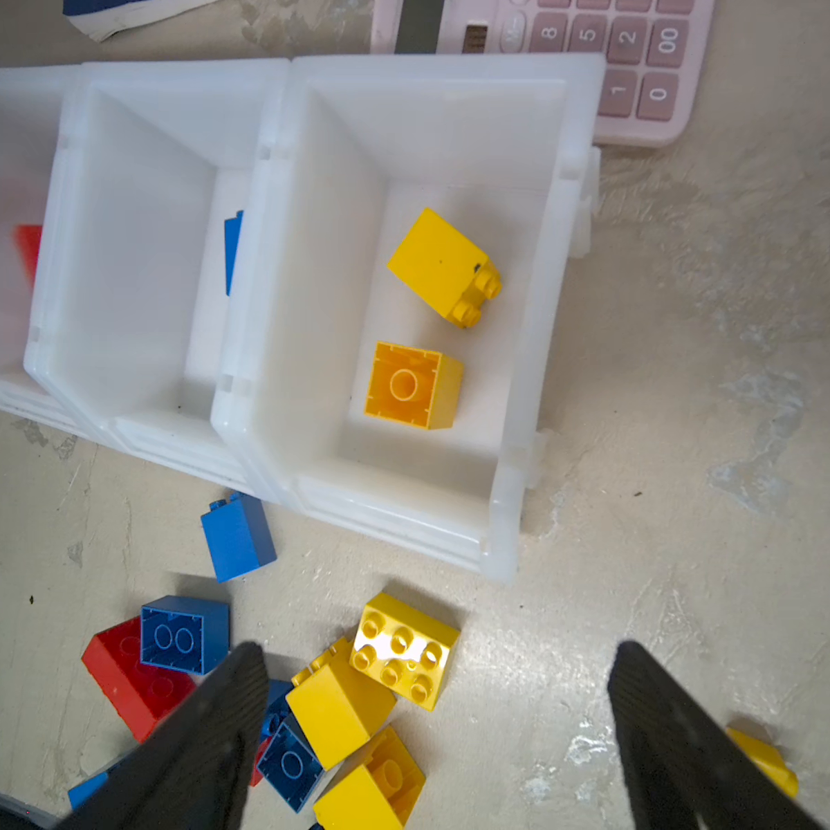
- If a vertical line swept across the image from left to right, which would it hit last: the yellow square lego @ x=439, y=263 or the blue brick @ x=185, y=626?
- the yellow square lego
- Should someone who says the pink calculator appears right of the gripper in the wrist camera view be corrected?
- no
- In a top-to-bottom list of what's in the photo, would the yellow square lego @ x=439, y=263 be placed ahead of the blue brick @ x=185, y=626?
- yes
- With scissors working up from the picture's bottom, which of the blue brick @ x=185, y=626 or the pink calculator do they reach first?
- the blue brick
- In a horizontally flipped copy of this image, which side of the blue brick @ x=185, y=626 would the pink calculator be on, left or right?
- left
